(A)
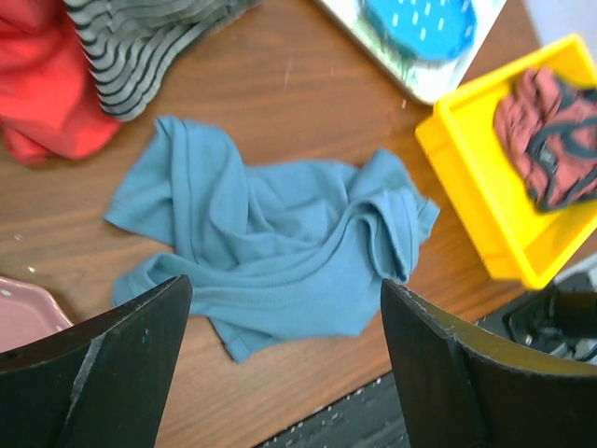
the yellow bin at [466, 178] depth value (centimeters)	41.9
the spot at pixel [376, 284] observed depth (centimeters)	35.8
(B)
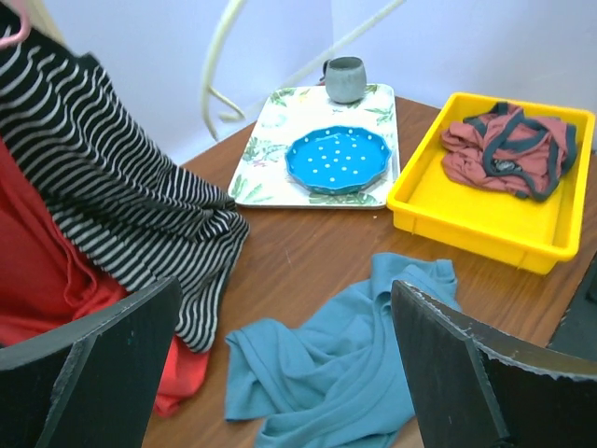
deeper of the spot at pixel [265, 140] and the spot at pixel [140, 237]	spot at pixel [265, 140]
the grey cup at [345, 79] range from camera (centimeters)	81.0
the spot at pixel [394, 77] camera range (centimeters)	92.5
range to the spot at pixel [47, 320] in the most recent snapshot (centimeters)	36.6
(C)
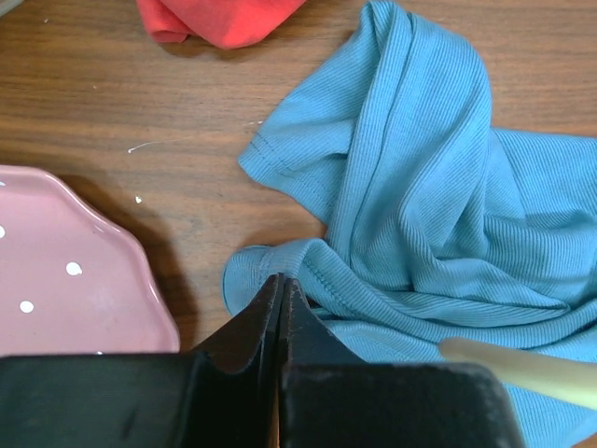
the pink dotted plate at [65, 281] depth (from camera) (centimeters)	18.8
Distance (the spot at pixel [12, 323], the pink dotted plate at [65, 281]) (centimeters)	3.7
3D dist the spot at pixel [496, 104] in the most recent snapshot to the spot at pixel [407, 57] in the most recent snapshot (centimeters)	7.3
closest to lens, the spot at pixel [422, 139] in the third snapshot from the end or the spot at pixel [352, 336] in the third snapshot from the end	spot at pixel [352, 336] in the third snapshot from the end
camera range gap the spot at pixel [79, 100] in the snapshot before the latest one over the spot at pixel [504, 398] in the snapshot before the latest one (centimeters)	22.6
